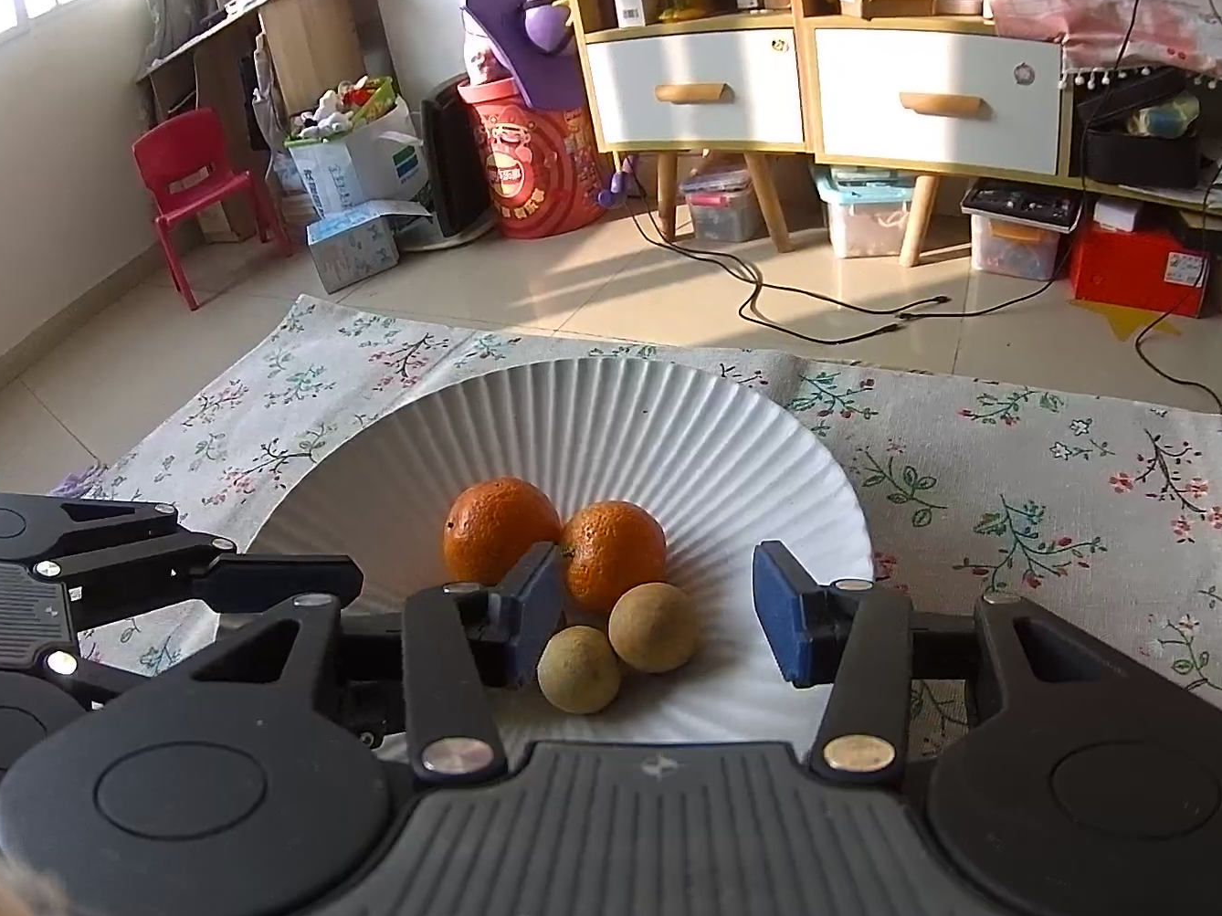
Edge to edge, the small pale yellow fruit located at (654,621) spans 25 mm.
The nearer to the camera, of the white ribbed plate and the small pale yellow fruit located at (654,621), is the small pale yellow fruit.
